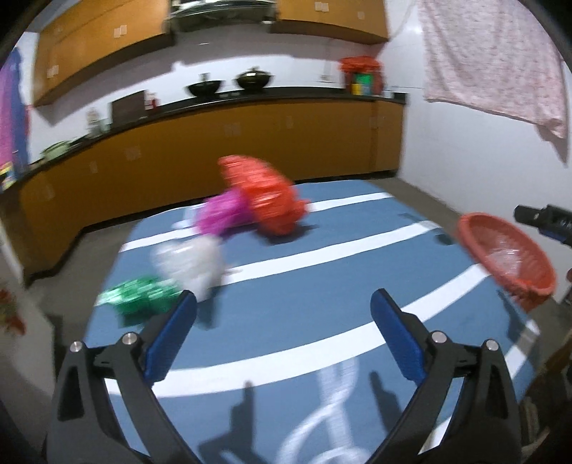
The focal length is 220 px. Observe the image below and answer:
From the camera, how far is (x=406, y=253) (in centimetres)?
27.4

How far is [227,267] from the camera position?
0.275m

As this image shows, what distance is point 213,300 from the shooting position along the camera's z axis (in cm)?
22.9

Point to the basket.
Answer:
(476,228)

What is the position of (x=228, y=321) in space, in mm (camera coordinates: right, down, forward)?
(-58, 89, 206)

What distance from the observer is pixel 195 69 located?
1.426m

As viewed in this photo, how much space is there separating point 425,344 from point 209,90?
1802 millimetres

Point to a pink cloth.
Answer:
[490,61]

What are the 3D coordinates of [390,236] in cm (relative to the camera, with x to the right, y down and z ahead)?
(16.1, 0.5, 31.0)

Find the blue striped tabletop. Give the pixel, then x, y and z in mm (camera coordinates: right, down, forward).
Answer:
[322,278], at (43, 53, 250)

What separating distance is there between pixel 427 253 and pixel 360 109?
165.5 cm

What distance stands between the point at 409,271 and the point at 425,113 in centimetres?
184.4

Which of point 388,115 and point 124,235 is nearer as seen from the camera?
point 124,235

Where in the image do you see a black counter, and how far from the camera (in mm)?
(250, 100), 1293 mm

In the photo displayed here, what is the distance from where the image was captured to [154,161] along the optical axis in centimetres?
131.8

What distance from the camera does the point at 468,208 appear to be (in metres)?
1.217

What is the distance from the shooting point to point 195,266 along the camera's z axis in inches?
7.96

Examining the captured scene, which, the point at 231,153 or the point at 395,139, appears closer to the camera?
the point at 231,153

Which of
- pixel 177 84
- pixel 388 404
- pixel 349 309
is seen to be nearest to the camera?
pixel 388 404

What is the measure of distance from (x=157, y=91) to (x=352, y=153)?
1841 mm

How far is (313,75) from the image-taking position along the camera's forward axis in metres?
1.730
